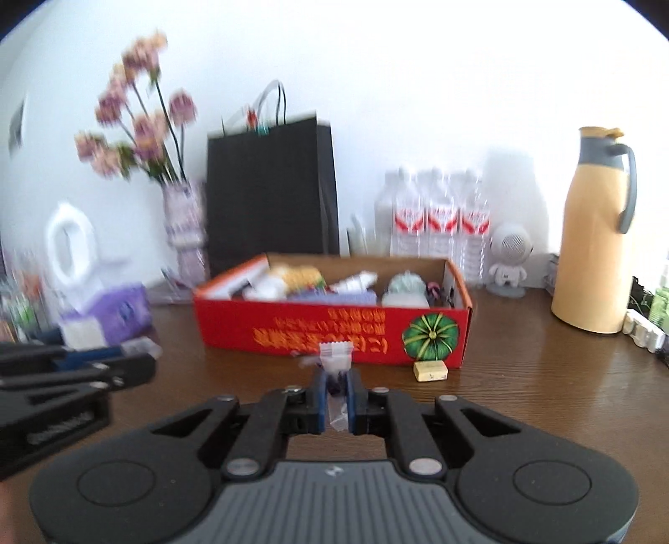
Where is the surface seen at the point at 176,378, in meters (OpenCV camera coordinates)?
(-0.183, 0.089, 0.315)

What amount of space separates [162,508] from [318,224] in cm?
52.0

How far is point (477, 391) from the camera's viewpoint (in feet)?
0.90

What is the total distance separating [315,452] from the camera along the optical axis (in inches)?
8.71

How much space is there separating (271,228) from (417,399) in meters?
0.41

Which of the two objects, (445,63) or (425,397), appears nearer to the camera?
(425,397)

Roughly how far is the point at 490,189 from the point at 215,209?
0.55 meters

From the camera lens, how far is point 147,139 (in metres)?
0.47

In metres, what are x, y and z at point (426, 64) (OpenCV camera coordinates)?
(0.181, -0.473, 0.470)

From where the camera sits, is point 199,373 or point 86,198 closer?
point 199,373

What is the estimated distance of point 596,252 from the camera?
325mm

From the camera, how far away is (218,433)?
0.07 meters

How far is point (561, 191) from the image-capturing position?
48.3 centimetres

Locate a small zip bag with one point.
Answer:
(335, 360)

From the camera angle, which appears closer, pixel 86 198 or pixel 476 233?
pixel 476 233

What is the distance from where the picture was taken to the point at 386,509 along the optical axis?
0.146 ft

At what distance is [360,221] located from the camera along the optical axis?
62.8 cm

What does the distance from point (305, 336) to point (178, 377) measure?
0.16 metres
